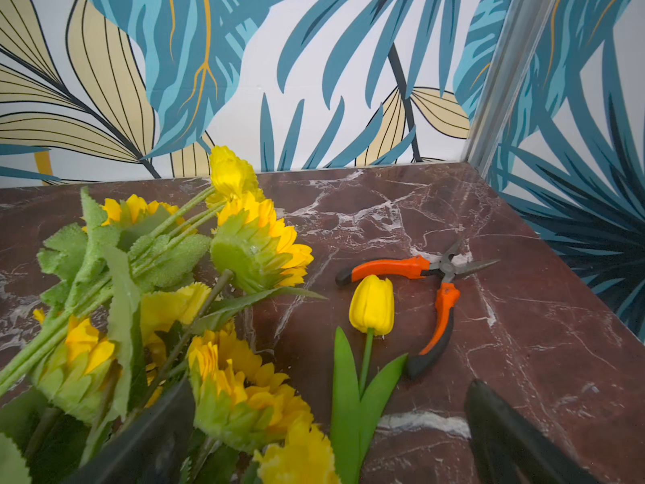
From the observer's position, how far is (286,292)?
7.37 inches

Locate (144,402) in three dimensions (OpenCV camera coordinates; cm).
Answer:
(-9.5, 7.9, 14.8)

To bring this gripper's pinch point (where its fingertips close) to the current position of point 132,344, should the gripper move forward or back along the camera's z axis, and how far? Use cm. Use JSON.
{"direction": "forward", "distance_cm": 5.2}

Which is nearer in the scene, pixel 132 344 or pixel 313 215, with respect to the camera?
pixel 132 344

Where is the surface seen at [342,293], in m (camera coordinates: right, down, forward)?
(0.020, 0.046, 0.262)

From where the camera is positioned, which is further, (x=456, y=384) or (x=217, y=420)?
(x=456, y=384)

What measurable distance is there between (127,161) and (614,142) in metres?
0.625

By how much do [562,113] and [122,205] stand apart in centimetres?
48.6

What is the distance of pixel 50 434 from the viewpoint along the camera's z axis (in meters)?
0.166

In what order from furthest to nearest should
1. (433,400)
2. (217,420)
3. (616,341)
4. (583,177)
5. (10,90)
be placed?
(10,90)
(583,177)
(616,341)
(433,400)
(217,420)

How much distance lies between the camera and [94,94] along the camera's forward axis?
0.371 m

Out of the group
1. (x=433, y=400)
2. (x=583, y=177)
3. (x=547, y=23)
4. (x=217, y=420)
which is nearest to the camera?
(x=217, y=420)

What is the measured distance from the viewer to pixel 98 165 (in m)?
0.426

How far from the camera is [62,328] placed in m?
0.169

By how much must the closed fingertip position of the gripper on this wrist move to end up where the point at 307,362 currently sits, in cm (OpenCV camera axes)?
(-1.4, 3.9, 12.1)

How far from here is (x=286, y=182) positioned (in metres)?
0.401

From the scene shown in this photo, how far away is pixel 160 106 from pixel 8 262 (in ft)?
0.795

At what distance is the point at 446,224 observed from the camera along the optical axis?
333mm

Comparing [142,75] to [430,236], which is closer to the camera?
[430,236]

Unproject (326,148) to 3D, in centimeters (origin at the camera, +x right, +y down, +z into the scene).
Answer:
(0.7, -14.4, 44.7)

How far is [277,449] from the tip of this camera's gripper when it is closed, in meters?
0.046

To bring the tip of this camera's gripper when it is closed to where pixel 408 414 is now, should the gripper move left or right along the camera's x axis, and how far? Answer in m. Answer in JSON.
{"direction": "right", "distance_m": 0.058}

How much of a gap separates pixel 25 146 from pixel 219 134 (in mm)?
273

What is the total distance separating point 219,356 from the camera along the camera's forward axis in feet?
0.546

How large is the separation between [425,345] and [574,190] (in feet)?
0.896

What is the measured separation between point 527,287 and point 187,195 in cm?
41.6

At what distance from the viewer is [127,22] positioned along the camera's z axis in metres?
0.329
